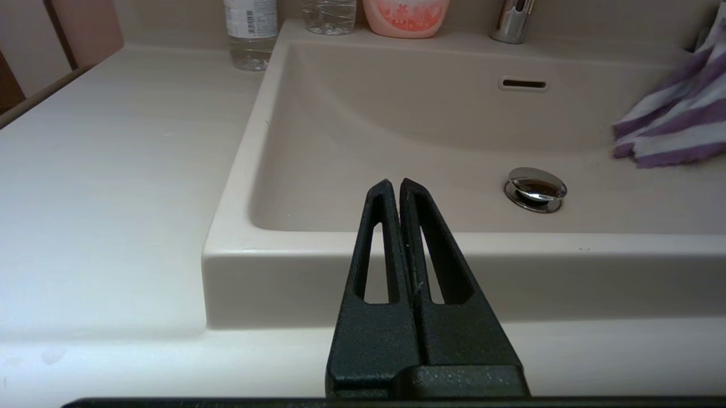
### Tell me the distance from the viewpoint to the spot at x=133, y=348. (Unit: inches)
7.2

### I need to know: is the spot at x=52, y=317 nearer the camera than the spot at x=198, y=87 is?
Yes.

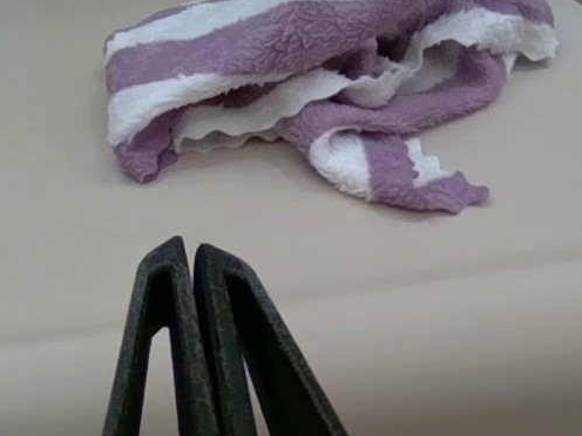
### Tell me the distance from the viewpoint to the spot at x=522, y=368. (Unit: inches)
9.4

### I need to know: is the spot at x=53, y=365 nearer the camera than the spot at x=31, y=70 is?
Yes.

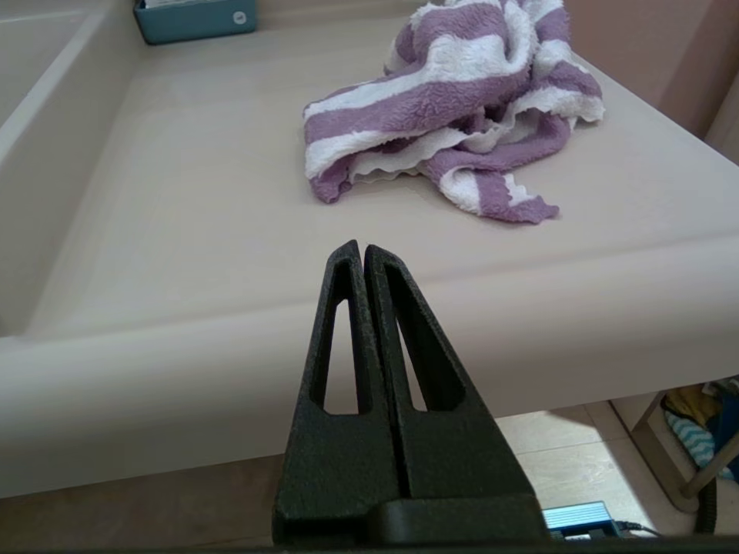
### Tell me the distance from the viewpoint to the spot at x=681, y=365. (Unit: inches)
10.2

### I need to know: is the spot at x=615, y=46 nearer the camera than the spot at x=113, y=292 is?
No.

